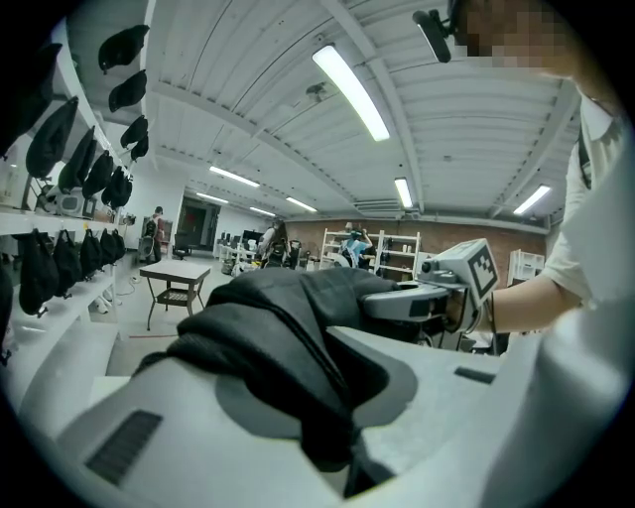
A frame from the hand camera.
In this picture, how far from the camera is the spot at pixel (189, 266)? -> 145.5 cm.
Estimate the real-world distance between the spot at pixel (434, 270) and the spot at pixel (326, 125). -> 245.6 cm.
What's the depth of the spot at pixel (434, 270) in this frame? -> 18.5 cm.
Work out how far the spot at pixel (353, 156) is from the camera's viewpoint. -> 238.8 cm.
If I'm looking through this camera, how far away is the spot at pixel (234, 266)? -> 399.9 cm.
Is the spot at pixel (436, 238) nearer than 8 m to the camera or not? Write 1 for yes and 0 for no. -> 1
